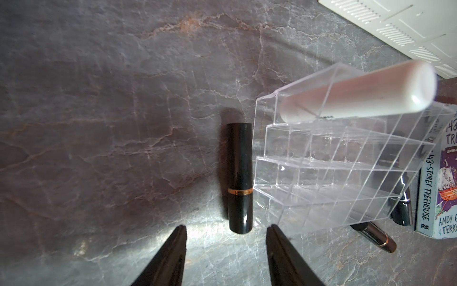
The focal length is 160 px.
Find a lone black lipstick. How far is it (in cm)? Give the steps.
Position in the image: (240, 177)
Opposite edges: (240, 122), (240, 234)
Apparent size = 234 − 122 = 112 px
Physical size ≈ 7.8 cm
Depth = focal length × physical size / apparent size = 160 × 7.8 / 112 = 11.1 cm
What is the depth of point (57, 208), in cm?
9.4
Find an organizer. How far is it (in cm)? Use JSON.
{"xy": [321, 173], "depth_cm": 17.3}
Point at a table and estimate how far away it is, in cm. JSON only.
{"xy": [111, 123], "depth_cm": 10.2}
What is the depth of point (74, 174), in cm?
9.6
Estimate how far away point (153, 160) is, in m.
0.112
